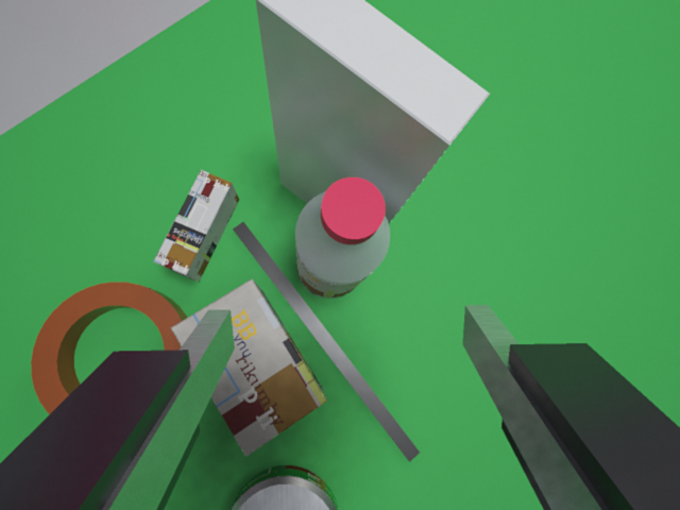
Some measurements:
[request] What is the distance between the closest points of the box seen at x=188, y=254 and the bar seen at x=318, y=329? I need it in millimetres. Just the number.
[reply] 6
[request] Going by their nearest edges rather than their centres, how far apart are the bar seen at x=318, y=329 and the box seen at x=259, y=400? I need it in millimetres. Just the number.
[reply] 11
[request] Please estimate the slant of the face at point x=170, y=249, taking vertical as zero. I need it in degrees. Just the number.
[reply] 90
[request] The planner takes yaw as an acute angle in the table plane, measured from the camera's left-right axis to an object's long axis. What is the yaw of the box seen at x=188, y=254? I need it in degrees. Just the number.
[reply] 68
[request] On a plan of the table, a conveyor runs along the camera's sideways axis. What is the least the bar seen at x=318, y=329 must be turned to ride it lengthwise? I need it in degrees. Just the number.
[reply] 52
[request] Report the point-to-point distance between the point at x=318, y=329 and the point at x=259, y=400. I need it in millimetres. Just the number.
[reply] 97
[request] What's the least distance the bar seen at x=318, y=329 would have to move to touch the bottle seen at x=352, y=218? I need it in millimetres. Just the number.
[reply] 8
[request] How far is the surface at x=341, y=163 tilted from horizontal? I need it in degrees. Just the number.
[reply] 90
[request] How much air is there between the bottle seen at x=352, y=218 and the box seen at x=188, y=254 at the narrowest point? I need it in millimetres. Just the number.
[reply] 67
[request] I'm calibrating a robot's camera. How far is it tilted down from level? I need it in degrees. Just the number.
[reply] 78
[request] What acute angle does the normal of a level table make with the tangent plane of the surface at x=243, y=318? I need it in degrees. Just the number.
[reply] 90
